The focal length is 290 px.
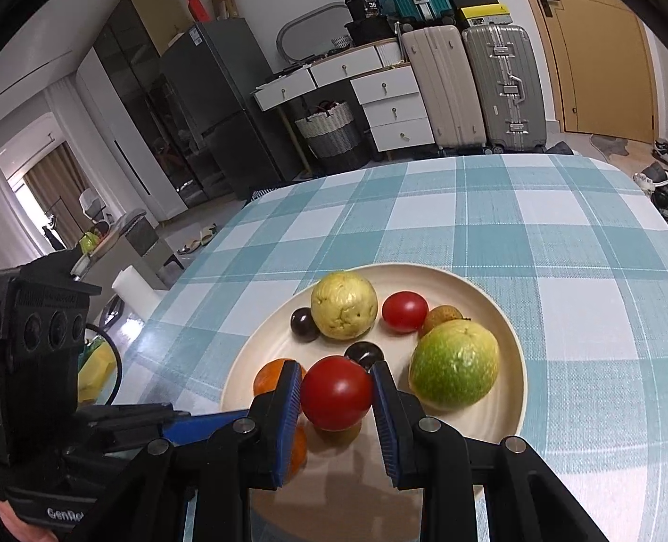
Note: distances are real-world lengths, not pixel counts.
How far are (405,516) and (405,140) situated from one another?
5.646 feet

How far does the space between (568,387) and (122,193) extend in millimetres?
3815

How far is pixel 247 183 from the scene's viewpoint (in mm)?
2138

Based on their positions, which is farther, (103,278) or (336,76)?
(336,76)

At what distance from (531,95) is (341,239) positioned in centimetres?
145.2

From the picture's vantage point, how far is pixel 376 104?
142.7cm

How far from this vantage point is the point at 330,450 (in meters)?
0.152

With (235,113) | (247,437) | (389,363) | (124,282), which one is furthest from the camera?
(235,113)

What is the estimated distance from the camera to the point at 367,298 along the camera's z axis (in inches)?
7.47

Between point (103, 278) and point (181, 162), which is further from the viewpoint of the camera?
point (181, 162)

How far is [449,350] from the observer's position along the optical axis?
0.127 metres

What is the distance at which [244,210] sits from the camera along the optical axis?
569 mm

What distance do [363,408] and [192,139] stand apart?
8.760ft

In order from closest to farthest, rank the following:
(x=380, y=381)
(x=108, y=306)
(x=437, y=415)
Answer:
(x=380, y=381)
(x=437, y=415)
(x=108, y=306)

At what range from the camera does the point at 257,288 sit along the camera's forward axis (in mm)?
325

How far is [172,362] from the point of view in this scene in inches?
11.19

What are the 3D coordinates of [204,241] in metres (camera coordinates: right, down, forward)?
(-0.879, -0.215, 1.839)

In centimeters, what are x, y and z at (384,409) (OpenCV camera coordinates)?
(1.6, 4.2, 8.1)

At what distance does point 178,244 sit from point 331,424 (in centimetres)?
252.0

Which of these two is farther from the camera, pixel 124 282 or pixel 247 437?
pixel 124 282

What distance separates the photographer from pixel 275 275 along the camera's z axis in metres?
0.329

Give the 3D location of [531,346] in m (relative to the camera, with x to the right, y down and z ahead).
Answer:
(0.130, 0.046, 0.153)

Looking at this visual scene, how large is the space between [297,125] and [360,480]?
193.0 cm
